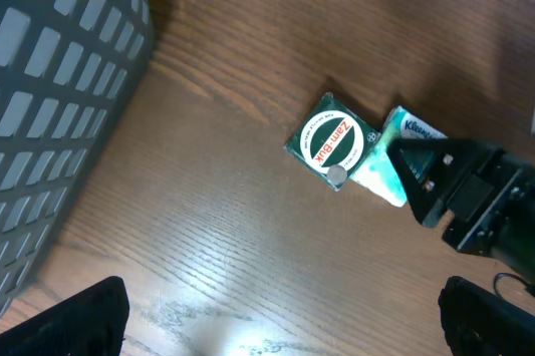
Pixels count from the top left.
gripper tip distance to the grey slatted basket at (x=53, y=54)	17.7 centimetres
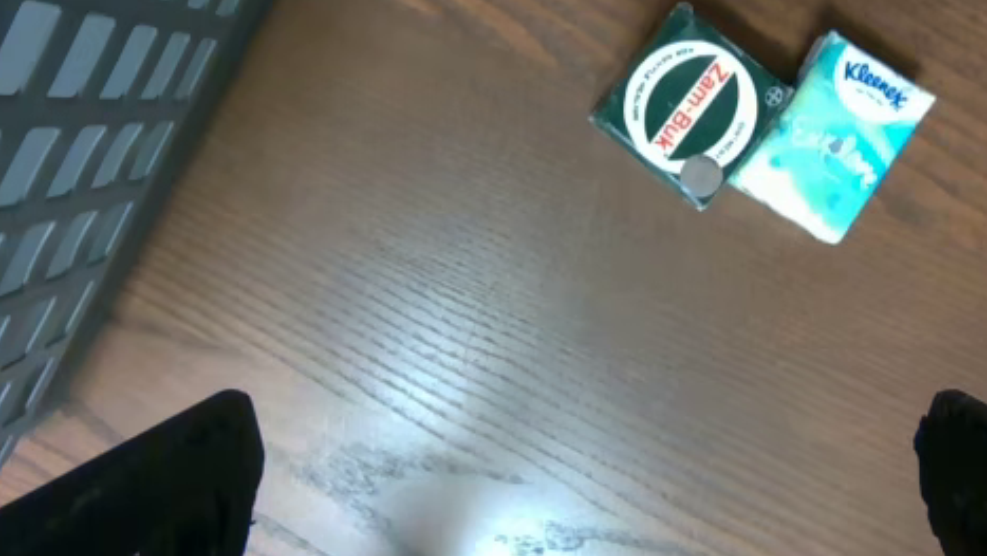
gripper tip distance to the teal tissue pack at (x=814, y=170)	21.3 centimetres
